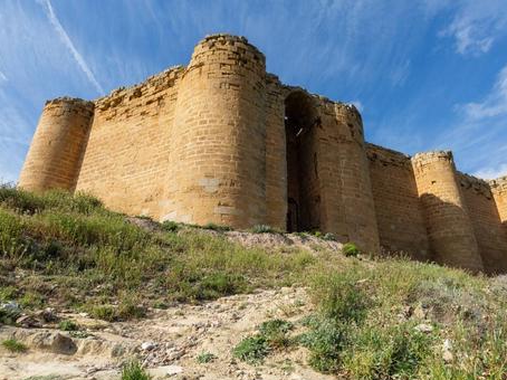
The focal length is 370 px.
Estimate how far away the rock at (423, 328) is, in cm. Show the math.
Edges: (414, 327), (433, 328)
Real span ≈ 16.8 cm
Span in pixels = √((433 − 414)² + (328 − 327)²) = 19 px
Distance from the camera = focal length × real span ÷ span in pixels = 370 × 16.8 ÷ 19 = 327.2 cm
